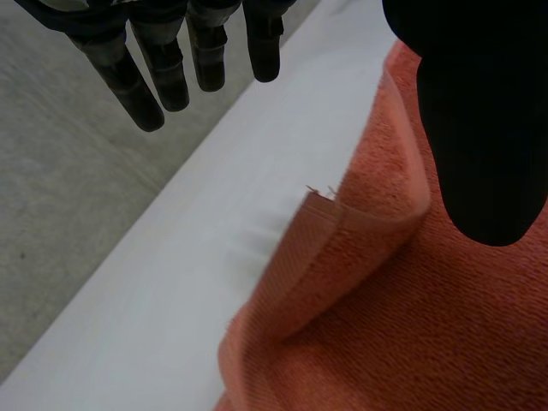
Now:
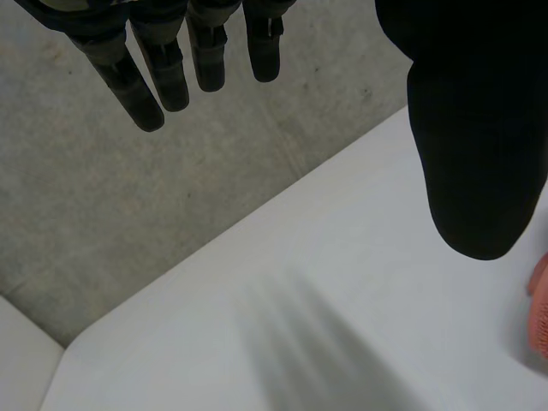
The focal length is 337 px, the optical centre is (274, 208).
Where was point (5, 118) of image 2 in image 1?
out of view
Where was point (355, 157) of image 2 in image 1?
[208, 153]
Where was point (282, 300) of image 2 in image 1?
[135, 356]
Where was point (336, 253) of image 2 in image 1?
[187, 274]
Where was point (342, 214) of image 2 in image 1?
[194, 223]
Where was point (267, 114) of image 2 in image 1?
[91, 132]
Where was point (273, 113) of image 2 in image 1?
[99, 130]
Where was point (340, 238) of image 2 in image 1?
[192, 254]
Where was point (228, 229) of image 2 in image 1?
[92, 277]
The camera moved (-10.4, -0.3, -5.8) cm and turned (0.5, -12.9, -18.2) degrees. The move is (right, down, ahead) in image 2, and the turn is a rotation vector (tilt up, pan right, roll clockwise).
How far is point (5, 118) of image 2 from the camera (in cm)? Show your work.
Match in image 1: out of view, so can't triangulate
Depth by eye ≈ 52.6 cm
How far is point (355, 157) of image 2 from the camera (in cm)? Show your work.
Match in image 1: (208, 153)
Lens distortion: small
Corrected for the turn = (208, 153) rotated by (-0.5, 12.9, 18.2) degrees = (303, 151)
Parallax in x = 303 - 355 = -52 px
Pixels from centre = 303 - 274 = 29 px
Depth = (focal length × move right - pixels from centre × move ahead) / parallax = (337 × (-10.4) - 29 × (-5.8)) / (-52) = (-3504.8 - (-168.2)) / (-52) = -3336.6 / (-52) = 64.2 cm
